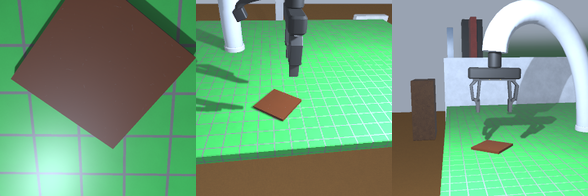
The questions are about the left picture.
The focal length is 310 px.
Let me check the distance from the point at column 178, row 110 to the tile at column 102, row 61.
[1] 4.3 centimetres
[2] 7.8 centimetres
[2] 7.8 centimetres
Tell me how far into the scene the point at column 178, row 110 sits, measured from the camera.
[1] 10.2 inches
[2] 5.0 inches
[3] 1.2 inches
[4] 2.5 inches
[1] 10.2 inches
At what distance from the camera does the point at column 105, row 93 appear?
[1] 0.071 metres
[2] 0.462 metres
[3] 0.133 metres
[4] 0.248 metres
[4] 0.248 metres
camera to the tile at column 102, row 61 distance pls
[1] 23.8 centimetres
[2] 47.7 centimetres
[1] 23.8 centimetres
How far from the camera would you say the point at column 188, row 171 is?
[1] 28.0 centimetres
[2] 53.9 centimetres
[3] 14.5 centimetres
[1] 28.0 centimetres
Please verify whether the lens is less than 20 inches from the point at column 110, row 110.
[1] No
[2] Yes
[2] Yes
